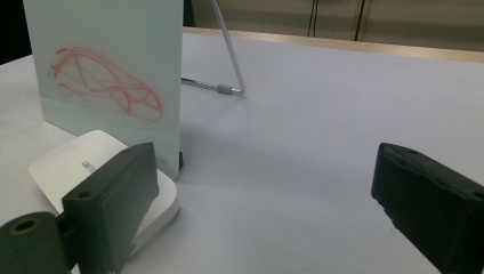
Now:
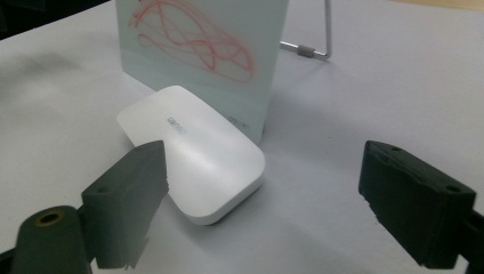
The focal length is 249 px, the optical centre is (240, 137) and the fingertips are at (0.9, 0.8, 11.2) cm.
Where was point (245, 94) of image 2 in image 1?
[159, 131]
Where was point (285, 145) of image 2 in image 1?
[204, 175]
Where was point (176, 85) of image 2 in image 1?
[96, 129]
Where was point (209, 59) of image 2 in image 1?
[125, 103]
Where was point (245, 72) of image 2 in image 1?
[156, 111]
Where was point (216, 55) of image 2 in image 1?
[130, 98]
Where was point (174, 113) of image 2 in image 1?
[89, 156]
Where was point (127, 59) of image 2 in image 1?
[48, 109]
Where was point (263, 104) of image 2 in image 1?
[175, 139]
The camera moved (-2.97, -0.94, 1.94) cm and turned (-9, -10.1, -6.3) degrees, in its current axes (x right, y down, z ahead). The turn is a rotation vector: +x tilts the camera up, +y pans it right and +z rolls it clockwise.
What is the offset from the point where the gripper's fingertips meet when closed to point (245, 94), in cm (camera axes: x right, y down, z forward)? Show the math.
Match in image 1: (159, 131)
Lens distortion: small
Without the rotation = (159, 131) rotated by (9, 10.1, 6.3) degrees = (208, 86)
Parallax in x = 208 − 245 = -37 px
Pixels from centre = 208 − 240 = -32 px
Depth = (focal length × move right − pixels from centre × move ahead) / parallax = (249 × (-2.97) − (-32) × 1.94) / (-37) = (-739.53 − (-62.08)) / (-37) = -677.45 / (-37) = 18.3 cm
Right of the camera = (x − centre x) × depth / focal length = (245 − 240) × 18.3 / 249 = 0.4 cm
Down from the camera = (y − centre y) × depth / focal length = (94 − 137) × 18.3 / 249 = -3.2 cm
From the fingertips = (right, down, depth) − fingertips = (0.4, -3.2, 18.3) − (0.9, 0.8, 11.2) = (-0.5, -4.0, 7.1) cm
Between the fingers? no
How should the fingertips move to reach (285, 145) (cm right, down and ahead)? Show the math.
Match in image 1: (204, 175)
Lens distortion: small
Without the rotation = (204, 175) rotated by (9, 10.1, 6.3) degrees = (247, 134)
Parallax in x = 247 − 285 = -38 px
Pixels from centre = 247 − 240 = 7 px
Depth = (focal length × move right − pixels from centre × move ahead) / parallax = (249 × (-2.97) − 7 × 1.94) / (-38) = (-739.53 − 13.58) / (-38) = -753.11 / (-38) = 19.8 cm
Right of the camera = (x − centre x) × depth / focal length = (285 − 240) × 19.8 / 249 = 3.6 cm
Down from the camera = (y − centre y) × depth / focal length = (145 − 137) × 19.8 / 249 = 0.6 cm
From the fingertips = (right, down, depth) − fingertips = (3.6, 0.6, 19.8) − (0.9, 0.8, 11.2) = (2.7, -0.2, 8.6) cm
Between the fingers? no
